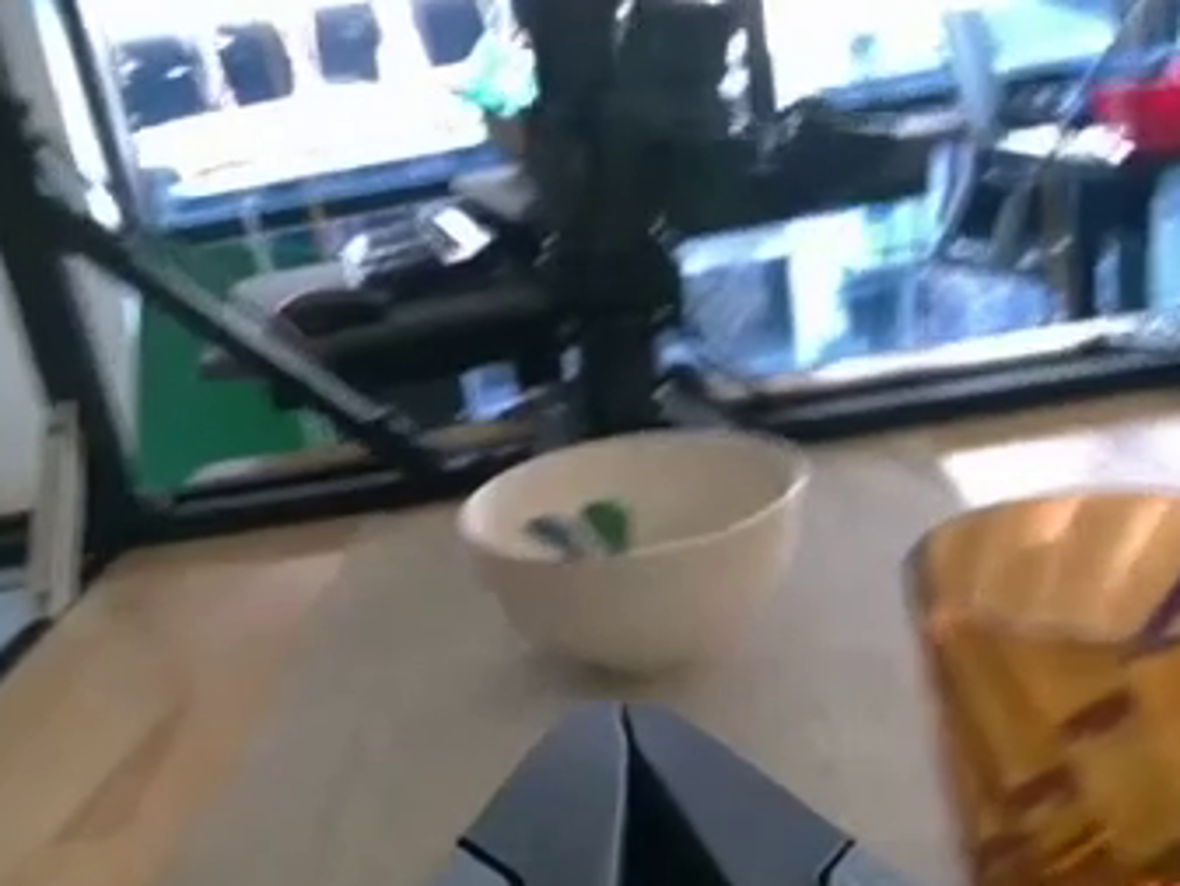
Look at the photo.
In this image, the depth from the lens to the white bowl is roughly 44.7 centimetres.
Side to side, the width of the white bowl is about 12.9 centimetres.
